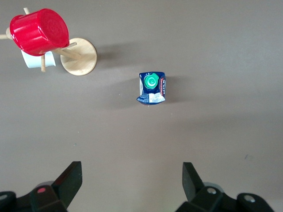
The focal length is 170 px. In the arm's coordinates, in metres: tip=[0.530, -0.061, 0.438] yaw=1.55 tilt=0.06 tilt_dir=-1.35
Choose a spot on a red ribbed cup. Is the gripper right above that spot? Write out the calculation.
Red ribbed cup: pixel (40, 31)
Spot straight below the gripper: (147, 113)
Error right in the picture ≈ -0.164 m
Error up in the picture ≈ 0.180 m
Picture right, in the arm's axes = (cos(yaw), sin(yaw)) = (cos(1.55), sin(1.55)) = (0.021, 1.000)
Picture up, in the arm's axes = (-sin(yaw), cos(yaw)) = (-1.000, 0.021)
Move = error right × picture right + error up × picture up = -0.164 × (0.021, 1.000) + 0.180 × (-1.000, 0.021) = (-0.183, -0.160) m
Target = tip + move = (0.530, -0.061) + (-0.183, -0.160) = (0.347, -0.221) m
Length of the move = √((-0.183)² + (-0.160)²) = 0.243 m
Lined up (within 0.02 m)? 0.243 ≥ 0.02, so no
